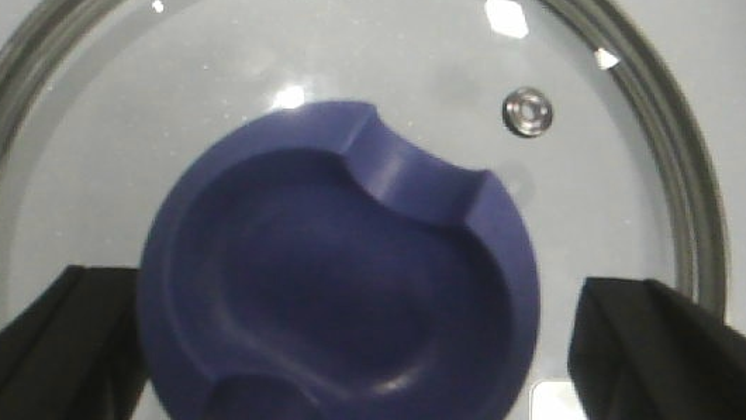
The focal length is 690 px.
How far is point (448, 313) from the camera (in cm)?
10.5
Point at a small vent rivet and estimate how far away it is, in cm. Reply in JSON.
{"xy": [528, 110], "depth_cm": 15.6}
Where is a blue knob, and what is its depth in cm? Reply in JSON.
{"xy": [342, 329], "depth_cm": 10.5}
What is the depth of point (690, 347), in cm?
9.1
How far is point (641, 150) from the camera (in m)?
0.162
